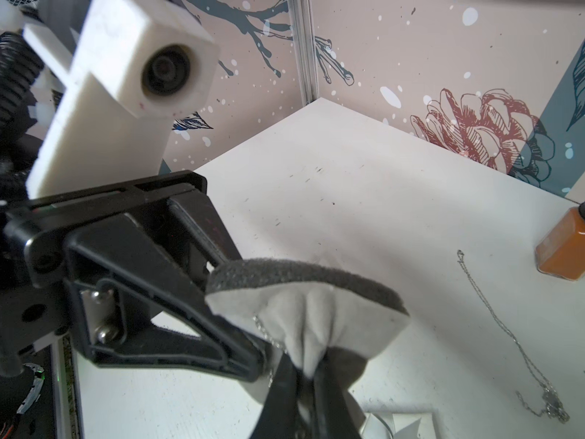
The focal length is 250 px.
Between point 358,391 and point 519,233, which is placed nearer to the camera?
point 358,391

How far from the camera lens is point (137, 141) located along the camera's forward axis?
11.3 centimetres

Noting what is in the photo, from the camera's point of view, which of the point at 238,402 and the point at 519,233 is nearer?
the point at 238,402

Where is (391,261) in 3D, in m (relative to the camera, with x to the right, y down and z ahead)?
(0.151, 0.058, 0.366)

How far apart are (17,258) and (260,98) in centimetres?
68.4

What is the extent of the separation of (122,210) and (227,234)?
0.045 m

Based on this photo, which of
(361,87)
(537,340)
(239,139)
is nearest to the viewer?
(537,340)

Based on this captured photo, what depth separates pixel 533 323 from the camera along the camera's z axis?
0.282 meters

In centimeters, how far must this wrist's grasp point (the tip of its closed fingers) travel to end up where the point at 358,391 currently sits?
23.6

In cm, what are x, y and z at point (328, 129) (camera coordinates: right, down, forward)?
(9.1, -21.1, 61.6)

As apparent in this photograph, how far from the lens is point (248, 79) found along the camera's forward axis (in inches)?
25.35

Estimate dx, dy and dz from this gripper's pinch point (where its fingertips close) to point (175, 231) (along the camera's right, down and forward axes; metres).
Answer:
(-0.066, -0.044, 0.036)

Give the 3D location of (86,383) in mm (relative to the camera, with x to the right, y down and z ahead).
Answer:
(-275, 205, 346)

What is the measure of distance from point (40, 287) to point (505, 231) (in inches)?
19.49

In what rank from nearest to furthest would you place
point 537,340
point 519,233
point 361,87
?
1. point 537,340
2. point 519,233
3. point 361,87

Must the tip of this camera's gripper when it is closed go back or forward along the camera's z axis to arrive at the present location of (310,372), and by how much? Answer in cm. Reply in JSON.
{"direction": "back", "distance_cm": 2.0}

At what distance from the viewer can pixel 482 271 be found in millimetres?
331

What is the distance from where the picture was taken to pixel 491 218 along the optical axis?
1.240 feet

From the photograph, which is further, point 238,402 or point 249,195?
point 249,195

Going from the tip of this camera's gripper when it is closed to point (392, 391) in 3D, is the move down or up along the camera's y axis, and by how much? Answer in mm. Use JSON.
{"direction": "down", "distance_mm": 130}

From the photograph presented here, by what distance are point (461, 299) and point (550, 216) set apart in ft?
0.688

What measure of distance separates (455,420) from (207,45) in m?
0.355

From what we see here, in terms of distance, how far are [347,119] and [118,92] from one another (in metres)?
0.621

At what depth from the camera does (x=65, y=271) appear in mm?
95

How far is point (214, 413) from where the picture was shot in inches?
11.59

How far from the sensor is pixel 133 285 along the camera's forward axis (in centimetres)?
9.4

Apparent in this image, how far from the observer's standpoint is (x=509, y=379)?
0.256 metres
